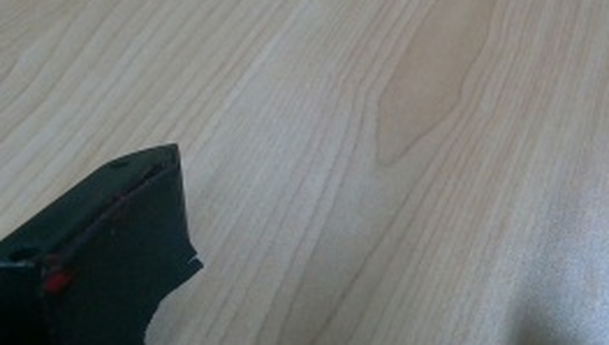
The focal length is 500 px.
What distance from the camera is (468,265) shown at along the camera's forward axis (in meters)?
0.121

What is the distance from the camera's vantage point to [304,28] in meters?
0.174

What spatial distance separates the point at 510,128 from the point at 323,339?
8.0 centimetres

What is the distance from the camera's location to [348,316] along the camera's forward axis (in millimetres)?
119

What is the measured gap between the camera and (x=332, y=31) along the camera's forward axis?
0.172 m

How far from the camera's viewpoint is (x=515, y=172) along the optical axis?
0.133m

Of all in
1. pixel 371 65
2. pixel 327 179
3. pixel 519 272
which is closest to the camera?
pixel 519 272

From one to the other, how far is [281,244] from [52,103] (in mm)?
92

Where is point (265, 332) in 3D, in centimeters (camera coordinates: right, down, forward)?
(-0.9, 3.7, 12.0)

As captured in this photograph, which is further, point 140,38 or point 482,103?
point 140,38

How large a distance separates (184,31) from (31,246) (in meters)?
0.129

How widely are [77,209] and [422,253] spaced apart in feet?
0.265

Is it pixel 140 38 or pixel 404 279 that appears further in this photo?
pixel 140 38

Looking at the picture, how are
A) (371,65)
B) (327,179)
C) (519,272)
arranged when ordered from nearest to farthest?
(519,272)
(327,179)
(371,65)

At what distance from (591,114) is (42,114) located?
0.168m

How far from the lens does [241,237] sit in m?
0.134

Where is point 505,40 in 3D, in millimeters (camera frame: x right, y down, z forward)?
(68, -44, 160)

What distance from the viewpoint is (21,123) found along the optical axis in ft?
0.543

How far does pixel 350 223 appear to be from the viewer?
13.2 centimetres

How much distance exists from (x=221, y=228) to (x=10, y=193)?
62 mm

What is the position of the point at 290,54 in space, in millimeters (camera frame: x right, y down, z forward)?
(-4, -39, 168)

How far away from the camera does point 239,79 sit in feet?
0.539

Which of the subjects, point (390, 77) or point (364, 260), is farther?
point (390, 77)
